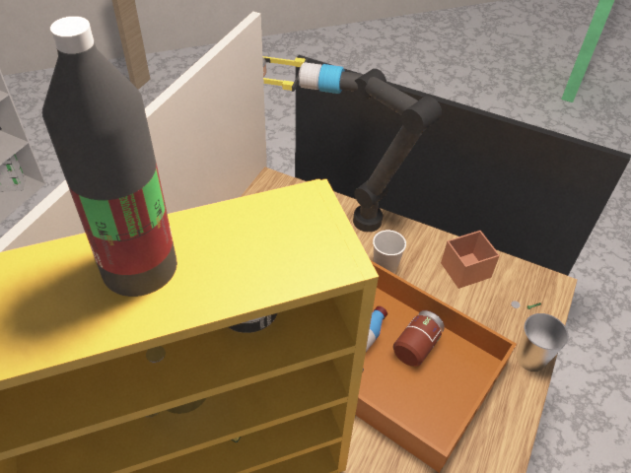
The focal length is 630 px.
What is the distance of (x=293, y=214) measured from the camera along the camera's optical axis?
2.646ft

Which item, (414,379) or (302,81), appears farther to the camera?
(302,81)

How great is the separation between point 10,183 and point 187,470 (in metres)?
1.96

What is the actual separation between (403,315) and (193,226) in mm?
752

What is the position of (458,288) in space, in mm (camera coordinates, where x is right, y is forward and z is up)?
(338, 1482, -122)

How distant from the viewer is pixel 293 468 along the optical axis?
117.3cm

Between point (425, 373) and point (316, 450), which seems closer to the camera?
point (316, 450)

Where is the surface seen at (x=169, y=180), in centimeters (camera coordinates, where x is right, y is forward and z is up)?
(-30.4, 130.6, 11.6)

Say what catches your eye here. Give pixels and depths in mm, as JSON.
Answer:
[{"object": "cup", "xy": [542, 336], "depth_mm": 1347}, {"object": "jar", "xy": [418, 338], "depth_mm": 1304}, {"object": "bottle", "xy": [108, 164], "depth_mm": 568}]

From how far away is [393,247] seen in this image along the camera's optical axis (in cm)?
149.2

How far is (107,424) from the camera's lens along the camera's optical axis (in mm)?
774

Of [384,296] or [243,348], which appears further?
[384,296]

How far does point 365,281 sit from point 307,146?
124.4 cm

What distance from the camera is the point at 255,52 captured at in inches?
57.41

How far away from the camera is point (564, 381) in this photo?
2099 mm

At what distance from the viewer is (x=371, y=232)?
1.59 meters

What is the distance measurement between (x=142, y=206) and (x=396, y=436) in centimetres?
78.6

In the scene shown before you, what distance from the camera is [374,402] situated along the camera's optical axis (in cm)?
128.1
